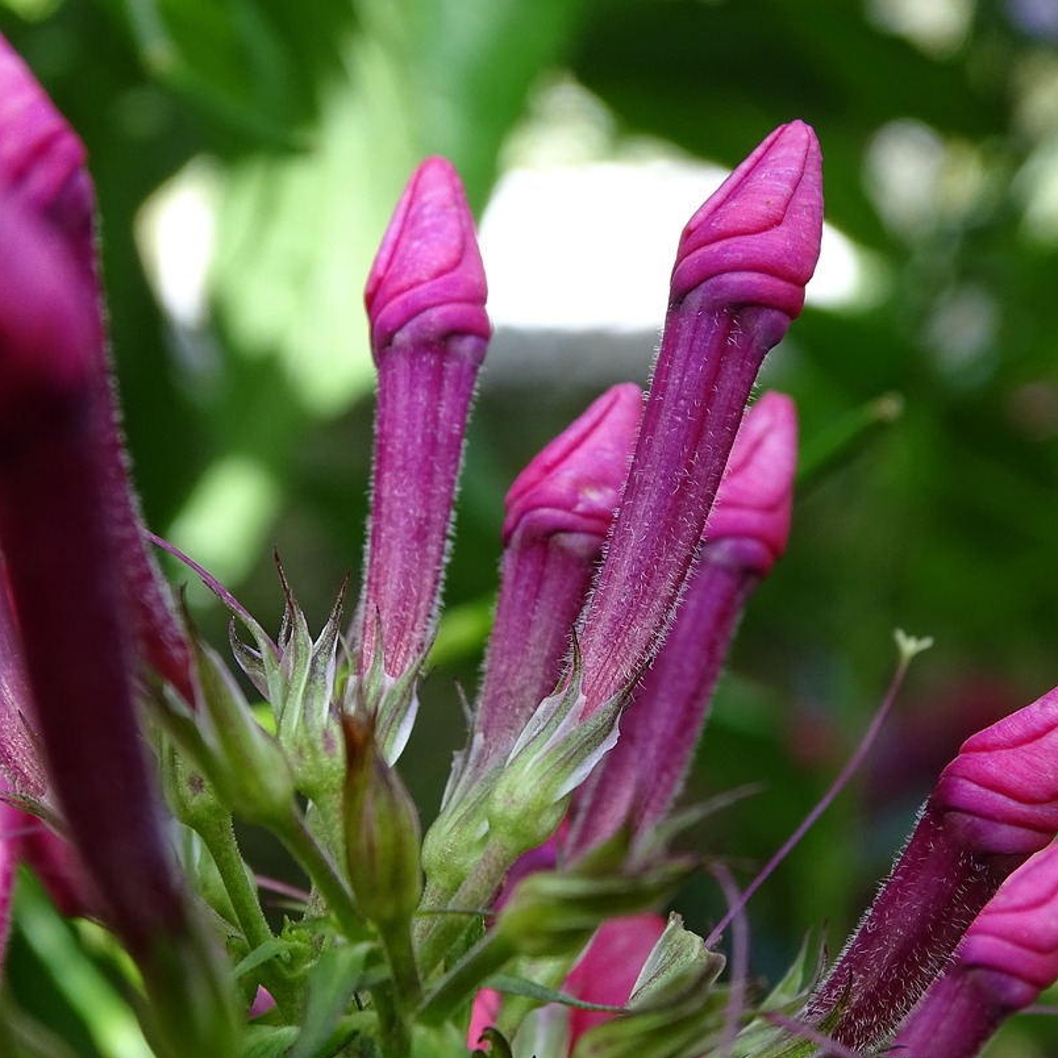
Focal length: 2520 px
(1) Depth to the pink flower bud at (703, 396), please. Use inches. Roughly is fine.
Solution: 3 in
(2) Checking: how far is pixel (270, 1042) from my camera right now in inches? Roughly is fine.
Solution: 3 in
(3) Please tell me the depth of pixel (459, 267) as seen from the camera. Use inches. Roughly is fine.
Solution: 3 in
